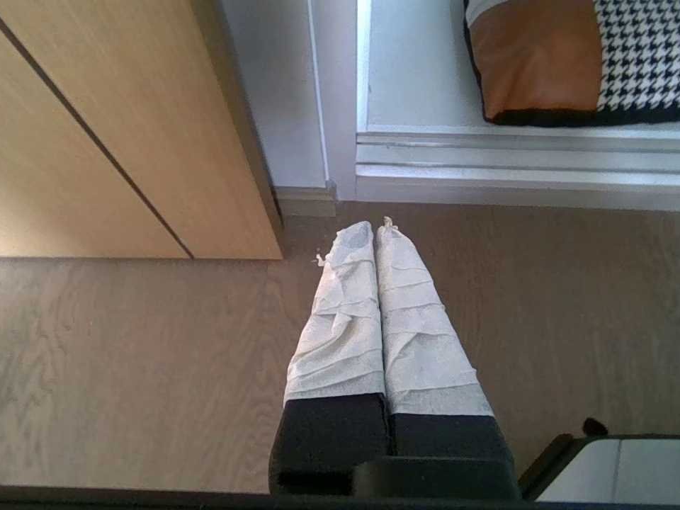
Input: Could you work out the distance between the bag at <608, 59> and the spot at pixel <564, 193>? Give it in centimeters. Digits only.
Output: 20.9
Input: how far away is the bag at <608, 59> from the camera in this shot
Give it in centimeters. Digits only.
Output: 70.9
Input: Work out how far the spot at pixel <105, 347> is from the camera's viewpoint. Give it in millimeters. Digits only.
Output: 724
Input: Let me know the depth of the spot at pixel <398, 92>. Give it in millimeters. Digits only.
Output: 843
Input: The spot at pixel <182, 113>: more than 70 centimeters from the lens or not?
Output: nope
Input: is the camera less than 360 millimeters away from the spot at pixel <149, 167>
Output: nope
